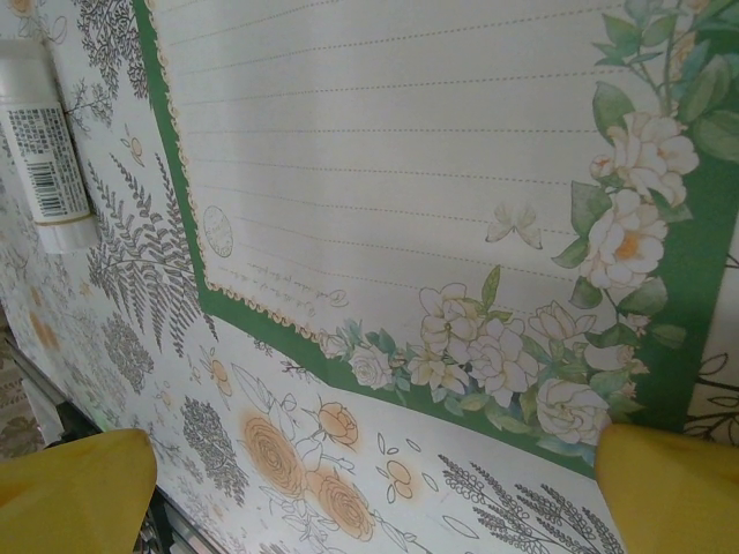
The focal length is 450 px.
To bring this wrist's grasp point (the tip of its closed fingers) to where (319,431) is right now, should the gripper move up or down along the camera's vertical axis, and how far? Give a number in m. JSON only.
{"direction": "down", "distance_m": 0.020}

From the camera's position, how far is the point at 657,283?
77 millimetres

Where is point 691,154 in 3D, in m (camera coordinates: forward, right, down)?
(0.068, 0.048, -0.019)

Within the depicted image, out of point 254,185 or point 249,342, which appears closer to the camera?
point 254,185

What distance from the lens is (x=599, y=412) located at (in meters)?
0.09

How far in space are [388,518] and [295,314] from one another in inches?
2.99

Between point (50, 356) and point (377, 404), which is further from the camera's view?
point (50, 356)

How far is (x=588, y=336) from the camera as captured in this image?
0.286 feet

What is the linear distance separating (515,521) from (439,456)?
2.5cm

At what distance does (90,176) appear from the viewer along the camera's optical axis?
0.22 metres

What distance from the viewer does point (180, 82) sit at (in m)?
0.15

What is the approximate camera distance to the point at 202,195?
0.529 ft

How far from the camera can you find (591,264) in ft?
0.27

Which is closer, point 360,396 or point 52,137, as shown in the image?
point 360,396

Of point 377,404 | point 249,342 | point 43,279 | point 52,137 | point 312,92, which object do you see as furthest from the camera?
point 43,279

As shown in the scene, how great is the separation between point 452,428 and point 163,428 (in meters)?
0.22

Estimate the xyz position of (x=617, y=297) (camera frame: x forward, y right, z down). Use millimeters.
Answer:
(81, 44, 4)

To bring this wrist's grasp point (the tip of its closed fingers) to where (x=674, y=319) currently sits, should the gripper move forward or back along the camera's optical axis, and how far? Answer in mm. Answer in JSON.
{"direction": "back", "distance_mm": 17}

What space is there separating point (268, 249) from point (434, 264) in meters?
0.06

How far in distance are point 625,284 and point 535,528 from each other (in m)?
0.07

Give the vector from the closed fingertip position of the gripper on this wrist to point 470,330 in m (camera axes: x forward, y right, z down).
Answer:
(0.012, 0.021, -0.023)

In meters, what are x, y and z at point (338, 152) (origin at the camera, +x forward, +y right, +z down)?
(0.114, -0.009, -0.031)

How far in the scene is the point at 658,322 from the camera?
0.08 metres

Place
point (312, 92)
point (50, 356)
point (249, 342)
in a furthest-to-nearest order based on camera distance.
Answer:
point (50, 356), point (249, 342), point (312, 92)

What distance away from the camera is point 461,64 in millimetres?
86

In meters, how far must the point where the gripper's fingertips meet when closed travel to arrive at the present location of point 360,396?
0.05

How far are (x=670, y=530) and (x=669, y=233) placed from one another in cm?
4.9
